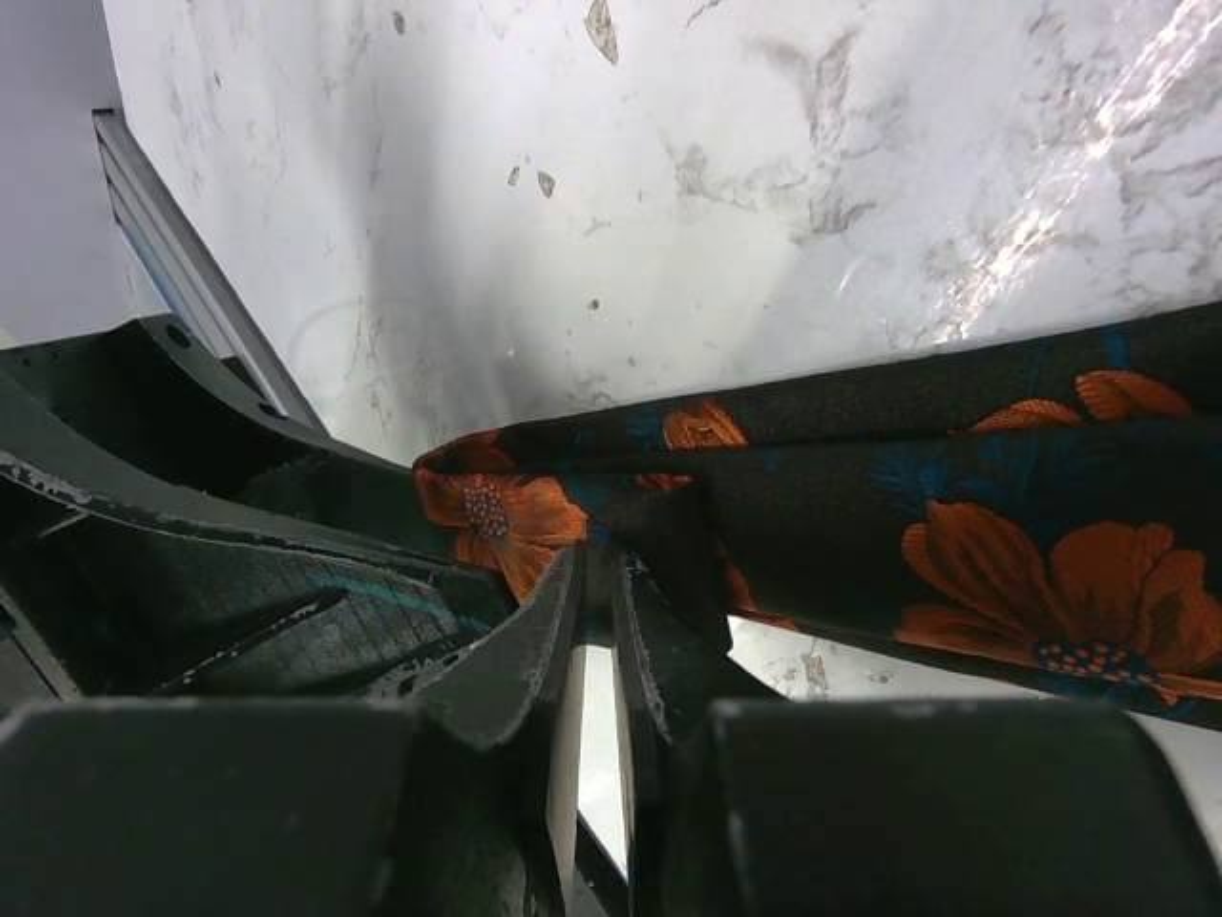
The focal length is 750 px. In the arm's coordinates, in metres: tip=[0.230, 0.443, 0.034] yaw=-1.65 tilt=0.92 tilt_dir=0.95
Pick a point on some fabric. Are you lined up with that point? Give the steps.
Fabric: pixel (995, 511)
Going straight down, the gripper lands at: (597, 564)
Offset right in the picture ≈ 0.068 m
Offset up in the picture ≈ 0.038 m
Picture right, in the arm's axes = (cos(yaw), sin(yaw)) = (cos(-1.65), sin(-1.65)) = (-0.079, -0.997)
Picture up, in the arm's axes = (-sin(yaw), cos(yaw)) = (0.997, -0.079)
Move = offset right · picture right + offset up · picture up = 0.068 · (-0.079, -0.997) + 0.038 · (0.997, -0.079) = (0.033, -0.071) m
Goal = tip + move = (0.230, 0.443) + (0.033, -0.071) = (0.263, 0.372) m
Distance to move = √(0.033² + (-0.071)²) = 0.078 m
Lined up (within 0.02 m)? 0.078 ≥ 0.02, so no
